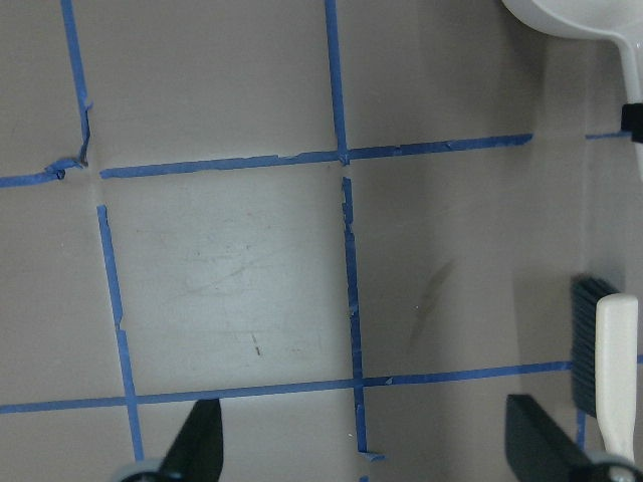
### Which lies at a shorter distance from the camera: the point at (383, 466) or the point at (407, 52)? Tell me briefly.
Should be the point at (407, 52).

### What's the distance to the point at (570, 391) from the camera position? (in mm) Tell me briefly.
I'd say 514 millimeters.

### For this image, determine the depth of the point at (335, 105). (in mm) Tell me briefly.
442 millimeters or so.

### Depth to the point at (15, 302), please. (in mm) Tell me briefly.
Maybe 476 millimeters.

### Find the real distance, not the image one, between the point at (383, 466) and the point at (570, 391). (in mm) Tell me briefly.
Roughly 222 millimeters.

